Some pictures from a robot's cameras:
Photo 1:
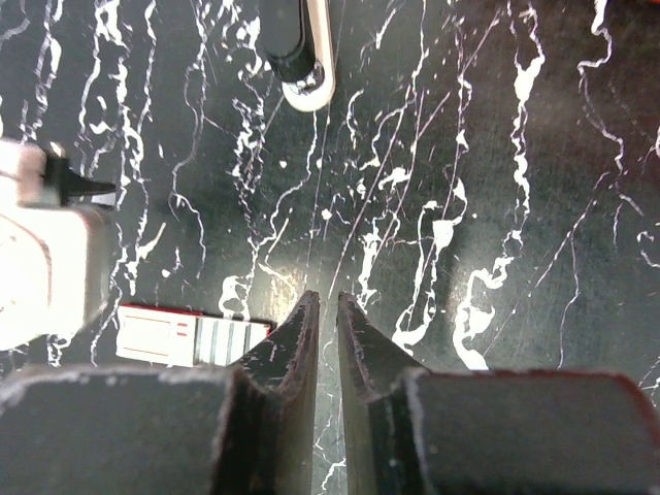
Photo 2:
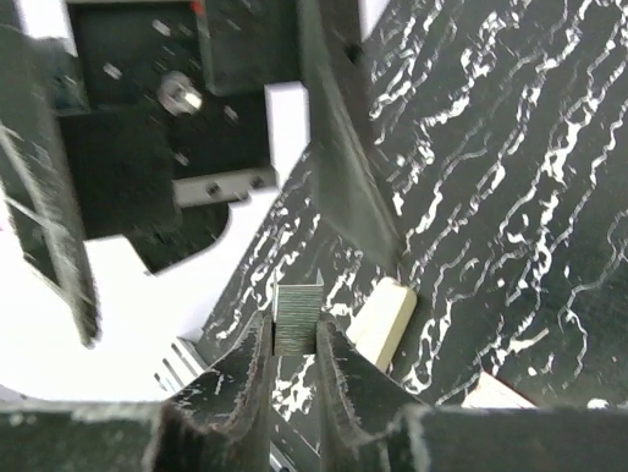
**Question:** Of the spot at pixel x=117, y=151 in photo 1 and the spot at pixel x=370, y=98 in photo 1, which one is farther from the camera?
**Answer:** The spot at pixel x=117, y=151 in photo 1.

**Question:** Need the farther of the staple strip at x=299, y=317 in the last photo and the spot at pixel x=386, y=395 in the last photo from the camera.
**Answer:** The staple strip at x=299, y=317 in the last photo.

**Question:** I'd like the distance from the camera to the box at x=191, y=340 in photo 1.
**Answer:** Roughly 29.9 cm.

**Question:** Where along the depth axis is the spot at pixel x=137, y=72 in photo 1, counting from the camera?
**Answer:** Roughly 31.8 cm.

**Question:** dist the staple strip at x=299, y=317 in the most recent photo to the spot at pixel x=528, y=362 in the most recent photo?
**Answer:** Roughly 36.0 cm.

